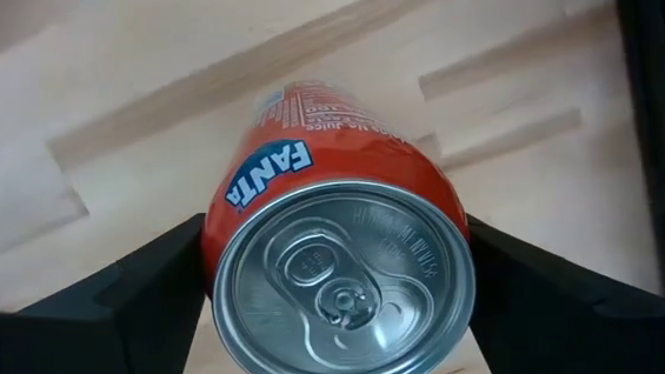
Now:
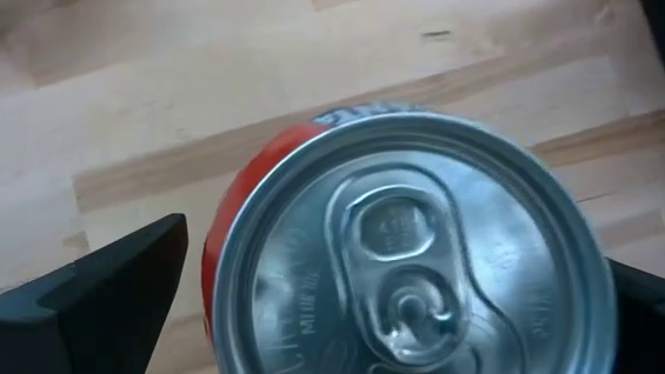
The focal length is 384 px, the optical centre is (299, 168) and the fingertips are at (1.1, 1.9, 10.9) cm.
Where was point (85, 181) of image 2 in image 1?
[59, 144]
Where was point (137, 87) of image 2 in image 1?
[77, 49]
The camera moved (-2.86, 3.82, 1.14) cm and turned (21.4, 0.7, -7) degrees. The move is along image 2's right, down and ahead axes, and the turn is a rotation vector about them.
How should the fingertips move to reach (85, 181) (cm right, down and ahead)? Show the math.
In image 1: (59, 144)
Lens distortion: small
With the camera's turn undone = (59, 144) rotated by (-21.4, -0.7, 7) degrees = (40, 260)
Parallax in y = 260 - 181 = 79 px
Pixels from centre = 260 - 168 = 92 px
Depth = (focal length * move down - pixels from centre * move ahead) / parallax = (384 * 3.82 - 92 * 1.14) / 79 = (1466.88 - 104.88) / 79 = 1362 / 79 = 17.2 cm
Right of the camera = (x - centre x) * depth / focal length = (85 - 299) * 17.2 / 384 = -9.6 cm
Down from the camera = (y - centre y) * depth / focal length = (181 - 168) * 17.2 / 384 = 0.6 cm
Offset = (right, down, depth) - fingertips = (-9.6, 0.6, 17.2) - (1.1, 1.9, 10.9) = (-10.7, -1.3, 6.3) cm
Would closing now pinch that exact spot? no
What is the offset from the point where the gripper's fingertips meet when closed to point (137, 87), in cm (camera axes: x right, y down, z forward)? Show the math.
In image 1: (77, 49)
Lens distortion: small
With the camera's turn undone = (77, 49) rotated by (-21.4, -0.7, 7) degrees = (90, 170)
Parallax in y = 170 - 87 = 83 px
Pixels from centre = 170 - 168 = 2 px
Depth = (focal length * move down - pixels from centre * move ahead) / parallax = (384 * 3.82 - 2 * 1.14) / 83 = (1466.88 - 2.28) / 83 = 1464.6 / 83 = 17.6 cm
Right of the camera = (x - centre x) * depth / focal length = (137 - 299) * 17.6 / 384 = -7.4 cm
Down from the camera = (y - centre y) * depth / focal length = (87 - 168) * 17.6 / 384 = -3.7 cm
Offset = (right, down, depth) - fingertips = (-7.4, -3.7, 17.6) - (1.1, 1.9, 10.9) = (-8.5, -5.6, 6.7) cm
Would closing now pinch that exact spot? no
